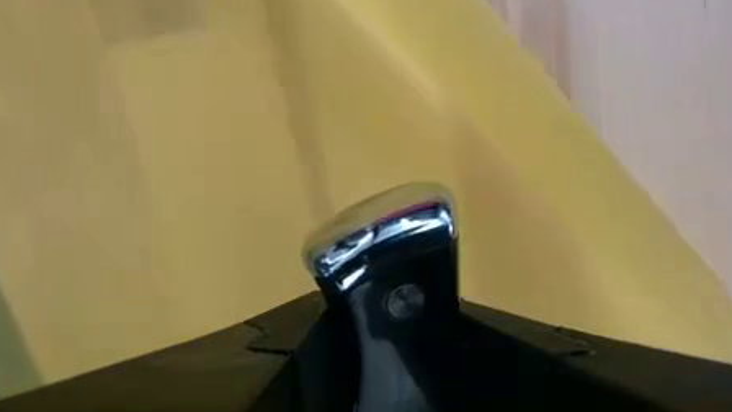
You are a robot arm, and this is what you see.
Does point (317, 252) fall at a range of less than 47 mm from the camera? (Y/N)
N

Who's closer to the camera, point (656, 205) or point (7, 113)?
point (7, 113)

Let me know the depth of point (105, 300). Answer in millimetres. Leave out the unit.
153

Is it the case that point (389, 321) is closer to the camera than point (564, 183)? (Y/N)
Y

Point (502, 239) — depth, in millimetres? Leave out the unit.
160

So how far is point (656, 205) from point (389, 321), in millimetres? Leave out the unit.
114

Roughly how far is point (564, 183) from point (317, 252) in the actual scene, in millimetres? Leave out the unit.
99

